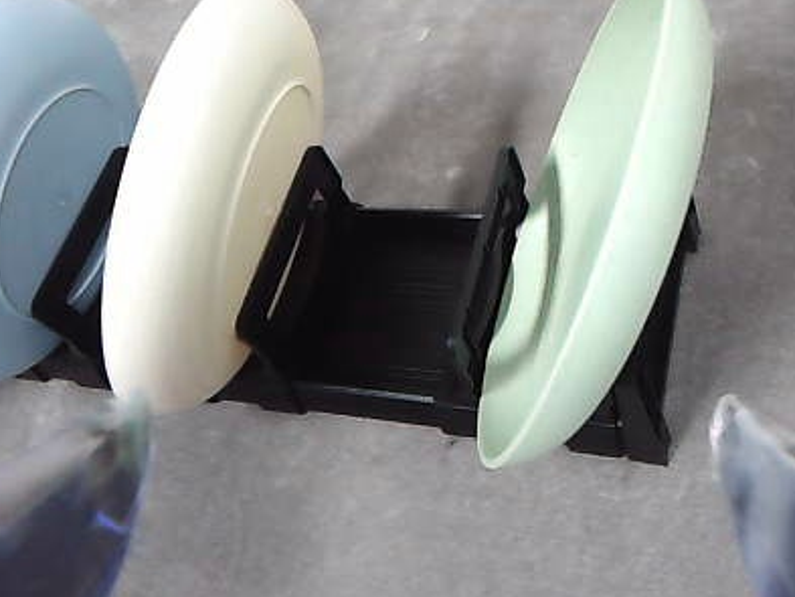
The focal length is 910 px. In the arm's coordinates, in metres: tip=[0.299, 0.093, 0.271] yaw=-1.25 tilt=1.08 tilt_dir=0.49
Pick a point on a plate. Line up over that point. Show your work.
Plate: pixel (23, 100)
Spot straight below the gripper: below the picture
Error right in the picture ≈ -0.222 m
Error up in the picture ≈ 0.243 m
Picture right, in the arm's axes = (cos(yaw), sin(yaw)) = (cos(-1.25), sin(-1.25)) = (0.315, -0.949)
Picture up, in the arm's axes = (-sin(yaw), cos(yaw)) = (0.949, 0.315)
Move = error right * picture right + error up * picture up = -0.222 * (0.315, -0.949) + 0.243 * (0.949, 0.315) = (0.161, 0.287) m
Target = tip + move = (0.299, 0.093) + (0.161, 0.287) = (0.460, 0.380) m
Length of the move = sqrt(0.161^2 + 0.287^2) = 0.329 m
Already lined up (within 0.02 m)? 0.329 >= 0.02, so no
